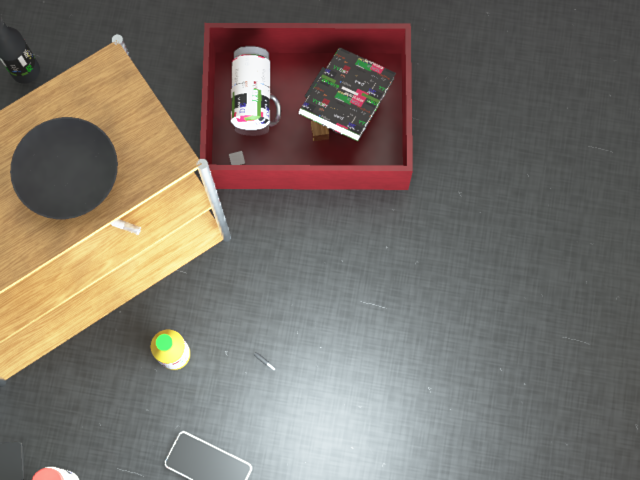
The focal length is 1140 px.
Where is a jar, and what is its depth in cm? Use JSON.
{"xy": [250, 88], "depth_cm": 213.5}
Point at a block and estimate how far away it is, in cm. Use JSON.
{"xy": [319, 131], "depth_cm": 224.2}
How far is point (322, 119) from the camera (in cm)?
212.6
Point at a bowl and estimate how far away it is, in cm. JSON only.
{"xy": [64, 168], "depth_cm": 178.1}
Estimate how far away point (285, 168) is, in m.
2.134
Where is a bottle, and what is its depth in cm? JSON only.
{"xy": [170, 349], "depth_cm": 204.5}
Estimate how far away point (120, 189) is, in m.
1.776
